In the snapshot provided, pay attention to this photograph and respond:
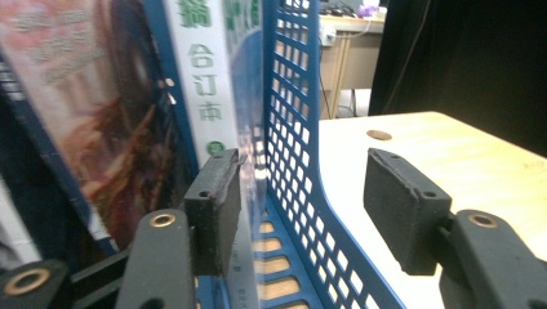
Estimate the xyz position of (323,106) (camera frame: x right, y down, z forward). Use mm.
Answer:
(320, -317, 1835)

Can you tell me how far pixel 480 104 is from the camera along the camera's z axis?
1368mm

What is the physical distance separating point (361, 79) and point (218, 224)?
1.873m

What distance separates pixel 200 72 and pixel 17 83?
0.185 feet

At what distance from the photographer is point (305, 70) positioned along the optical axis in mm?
215

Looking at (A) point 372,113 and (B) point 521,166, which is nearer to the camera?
(B) point 521,166

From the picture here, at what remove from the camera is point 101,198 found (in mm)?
122

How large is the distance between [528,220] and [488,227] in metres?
0.388

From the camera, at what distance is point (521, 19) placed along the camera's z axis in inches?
46.37

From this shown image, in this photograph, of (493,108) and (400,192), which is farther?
(493,108)

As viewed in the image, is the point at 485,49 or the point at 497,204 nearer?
the point at 497,204

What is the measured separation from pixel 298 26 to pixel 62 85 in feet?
0.615

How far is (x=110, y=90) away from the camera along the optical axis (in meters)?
0.145

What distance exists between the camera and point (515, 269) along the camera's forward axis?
0.053 m

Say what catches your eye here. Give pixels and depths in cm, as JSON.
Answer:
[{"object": "counter", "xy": [465, 155], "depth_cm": 48.9}, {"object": "dark red magazine", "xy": [96, 116], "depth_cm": 12.8}, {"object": "green-and-white magazine", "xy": [212, 83], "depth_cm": 9.7}]

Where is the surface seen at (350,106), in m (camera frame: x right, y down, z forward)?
(0.595, -0.378, 2.190)

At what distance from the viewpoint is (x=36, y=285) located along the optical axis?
0.052m

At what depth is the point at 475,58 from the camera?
4.481ft
